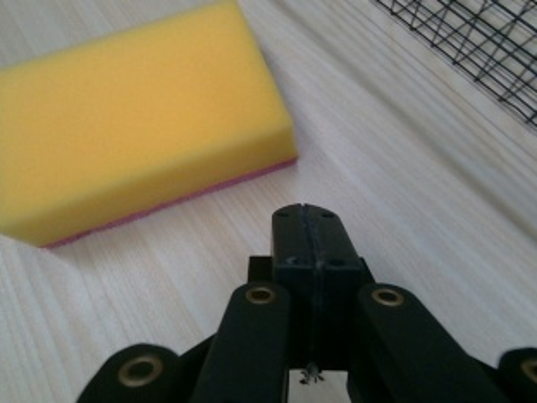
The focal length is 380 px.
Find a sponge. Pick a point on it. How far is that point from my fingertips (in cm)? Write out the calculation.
Where the fingertips would meet: pixel (294, 228), depth ≈ 11.2 cm
Sponge: pixel (140, 117), depth ≈ 13.5 cm
Forward = object depth − fingertip depth = 13.5 − 11.2 = 2.3 cm
Right of the fingertips ≈ -5.4 cm
Down from the fingertips ≈ -3.8 cm
Distance = √(forward² + right² + down²) = √(2.3² + (-5.4)² + (-3.8)²) = 7.0 cm
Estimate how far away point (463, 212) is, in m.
0.14
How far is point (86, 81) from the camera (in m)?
0.14
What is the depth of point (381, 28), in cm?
17.6
